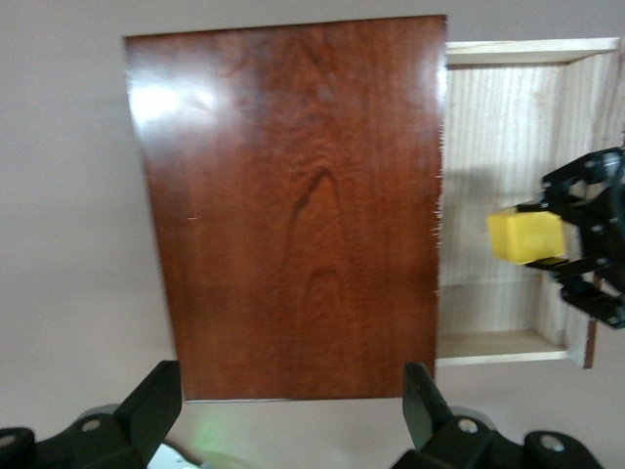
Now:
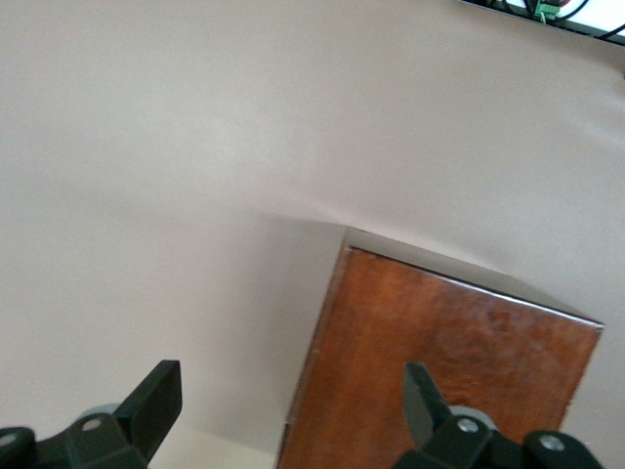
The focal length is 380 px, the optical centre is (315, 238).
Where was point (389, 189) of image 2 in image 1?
[231, 15]
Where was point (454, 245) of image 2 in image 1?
hidden
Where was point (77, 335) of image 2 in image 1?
out of view
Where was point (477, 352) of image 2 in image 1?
[315, 107]
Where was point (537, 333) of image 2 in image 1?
[373, 55]
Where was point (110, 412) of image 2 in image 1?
on the gripper
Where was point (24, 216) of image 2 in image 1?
out of view
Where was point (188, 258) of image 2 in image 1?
[68, 178]
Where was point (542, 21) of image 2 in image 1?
out of view
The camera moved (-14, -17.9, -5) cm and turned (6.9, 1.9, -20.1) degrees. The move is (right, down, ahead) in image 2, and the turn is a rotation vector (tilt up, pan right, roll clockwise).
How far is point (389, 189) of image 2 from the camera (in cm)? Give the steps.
Match in image 1: (231, 15)
Lens distortion: small
With the camera's turn undone = (231, 15) rotated by (-6.9, -1.9, 20.1) degrees = (293, 55)
Disparity in y = 55 - 189 = -134 px
Pixels from centre = 55 - 238 = -183 px
Depth = (focal length * move down - pixels from centre * move ahead) / disparity = (380 * (-17.9) - (-183) * (-5)) / (-134) = (-6802 - 915) / (-134) = -7717 / (-134) = 57.6 cm
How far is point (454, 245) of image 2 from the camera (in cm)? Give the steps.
Match in image 1: hidden, so can't triangulate
Depth by eye ≈ 56.9 cm
